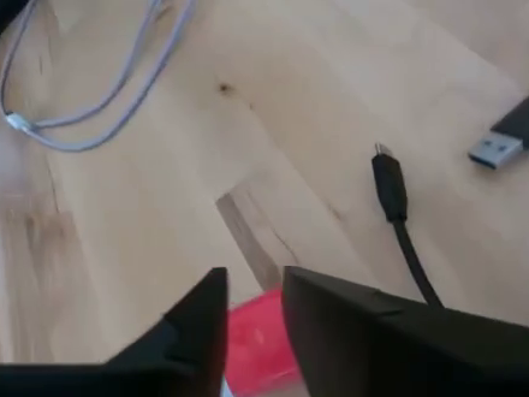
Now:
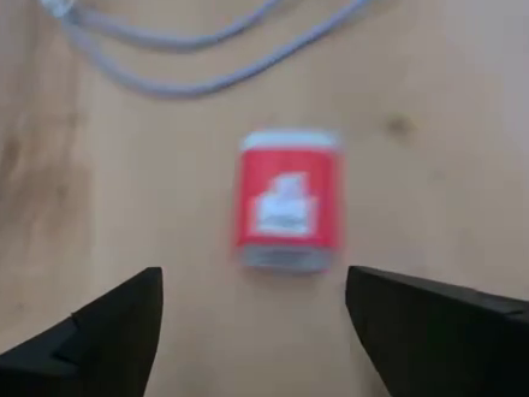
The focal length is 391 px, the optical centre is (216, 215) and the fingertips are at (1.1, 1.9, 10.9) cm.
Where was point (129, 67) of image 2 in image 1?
[72, 140]
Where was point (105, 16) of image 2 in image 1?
[50, 116]
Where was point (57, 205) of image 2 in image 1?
[61, 240]
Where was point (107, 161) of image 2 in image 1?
[78, 201]
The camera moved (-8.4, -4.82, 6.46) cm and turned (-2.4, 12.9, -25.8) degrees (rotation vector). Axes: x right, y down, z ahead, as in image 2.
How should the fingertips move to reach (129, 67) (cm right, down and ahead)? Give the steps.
In image 1: (72, 140)
Lens distortion: small
Without the rotation = (72, 140) rotated by (2.4, -12.9, 25.8) degrees = (21, 31)
Parallax in x = 21 - 129 = -108 px
Pixels from centre = 21 - 216 = -195 px
Depth = (focal length * move right - pixels from centre * move ahead) / parallax = (391 * (-8.4) - (-195) * 6.46) / (-108) = (-3284.4 - (-1259.7)) / (-108) = -2024.7 / (-108) = 18.7 cm
Right of the camera = (x - centre x) * depth / focal length = (129 - 216) * 18.7 / 391 = -4.2 cm
Down from the camera = (y - centre y) * depth / focal length = (67 - 215) * 18.7 / 391 = -7.1 cm
From the fingertips = (right, down, depth) - fingertips = (-4.2, -7.1, 18.7) - (1.1, 1.9, 10.9) = (-5.3, -9.0, 7.8) cm
Between the fingers? no
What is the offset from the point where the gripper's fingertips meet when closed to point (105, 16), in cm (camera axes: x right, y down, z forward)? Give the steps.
In image 1: (50, 116)
Lens distortion: small
Without the rotation = (50, 116) rotated by (2.4, -12.9, 25.8) degrees = (8, -6)
Parallax in x = 8 - 105 = -97 px
Pixels from centre = 8 - 216 = -208 px
Depth = (focal length * move right - pixels from centre * move ahead) / parallax = (391 * (-8.4) - (-208) * 6.46) / (-97) = (-3284.4 - (-1343.68)) / (-97) = -1940.72 / (-97) = 20.0 cm
Right of the camera ~ -5.8 cm
Down from the camera ~ -10.3 cm
From the fingertips = (right, down, depth) - fingertips = (-5.8, -10.3, 20.0) - (1.1, 1.9, 10.9) = (-6.9, -12.2, 9.1) cm
Between the fingers? no
